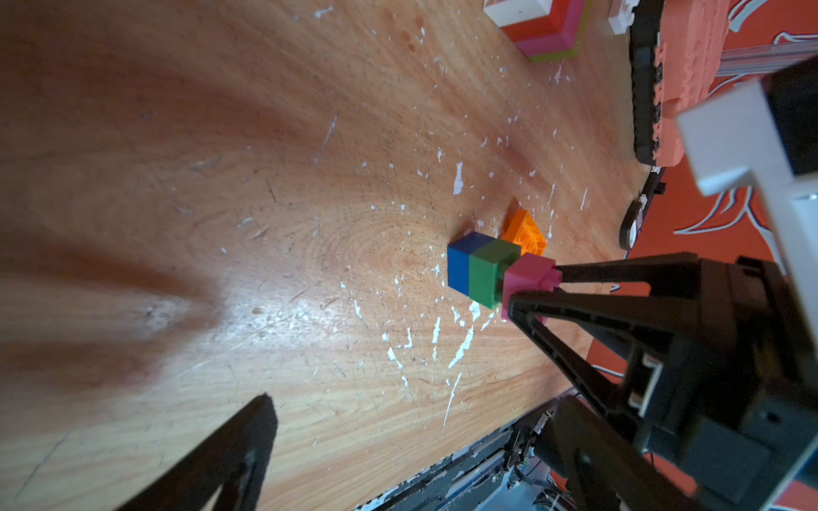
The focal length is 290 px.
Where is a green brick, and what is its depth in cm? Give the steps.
Location: (495, 256)
Edge pixels: (475, 300), (501, 240)
Apparent size = √((501 - 475)² + (300 - 240)²) = 65 px
Actual size ≈ 4.2 cm
Depth = focal length · actual size / apparent size = 290 · 4.2 / 65 = 18.7 cm
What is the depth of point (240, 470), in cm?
8.3
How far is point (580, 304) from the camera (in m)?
0.145
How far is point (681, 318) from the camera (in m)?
0.119
